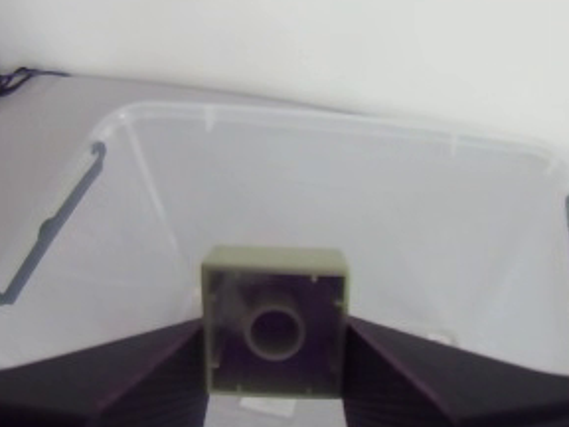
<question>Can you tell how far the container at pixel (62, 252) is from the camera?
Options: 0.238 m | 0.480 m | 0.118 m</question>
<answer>0.238 m</answer>
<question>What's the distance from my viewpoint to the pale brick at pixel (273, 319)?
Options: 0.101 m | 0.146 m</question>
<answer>0.101 m</answer>
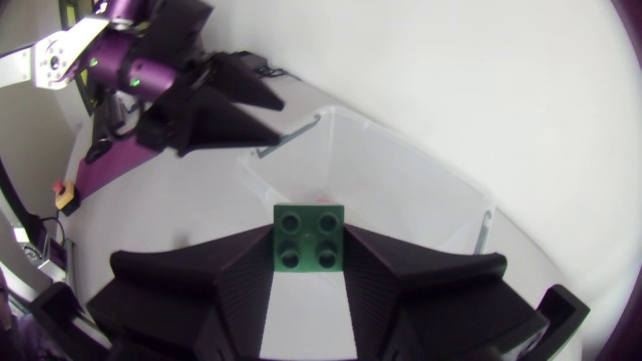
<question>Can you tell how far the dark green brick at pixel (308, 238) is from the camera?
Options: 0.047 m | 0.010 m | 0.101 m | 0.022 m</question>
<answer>0.101 m</answer>
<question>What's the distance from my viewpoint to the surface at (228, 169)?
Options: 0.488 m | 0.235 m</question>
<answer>0.488 m</answer>
